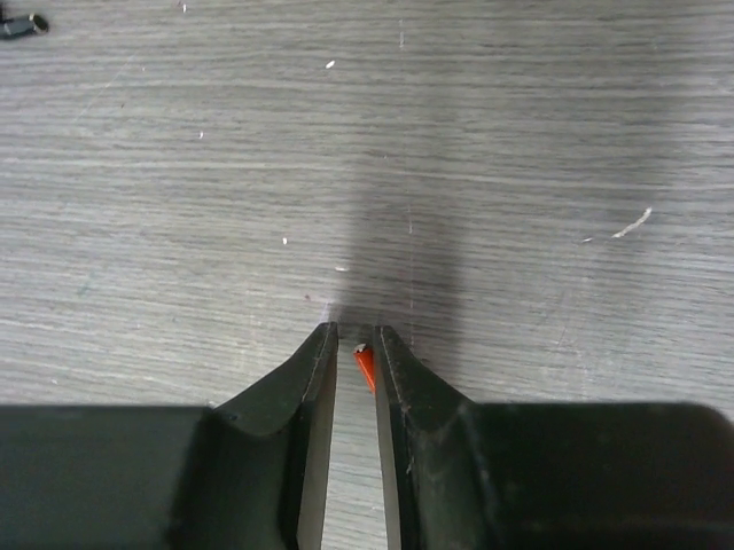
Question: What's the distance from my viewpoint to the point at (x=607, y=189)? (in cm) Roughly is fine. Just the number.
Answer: 13

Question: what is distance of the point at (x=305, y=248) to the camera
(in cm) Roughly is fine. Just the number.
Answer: 15

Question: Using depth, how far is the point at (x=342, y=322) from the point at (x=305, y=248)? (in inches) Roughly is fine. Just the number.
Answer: 1

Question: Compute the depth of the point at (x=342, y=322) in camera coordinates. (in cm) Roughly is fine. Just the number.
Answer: 15

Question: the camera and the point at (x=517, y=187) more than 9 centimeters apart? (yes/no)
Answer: yes

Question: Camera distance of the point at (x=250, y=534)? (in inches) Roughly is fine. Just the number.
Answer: 2

